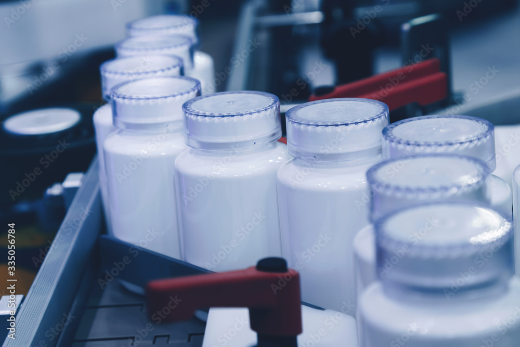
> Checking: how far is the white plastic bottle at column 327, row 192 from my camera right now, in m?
0.450 metres
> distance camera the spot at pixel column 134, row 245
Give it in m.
0.560 metres
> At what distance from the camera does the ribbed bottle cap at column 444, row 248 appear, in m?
0.347 metres
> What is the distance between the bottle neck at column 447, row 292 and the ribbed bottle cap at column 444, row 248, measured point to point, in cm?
1.8 centimetres
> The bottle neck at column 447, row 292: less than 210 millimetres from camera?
no
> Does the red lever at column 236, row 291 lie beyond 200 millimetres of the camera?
yes
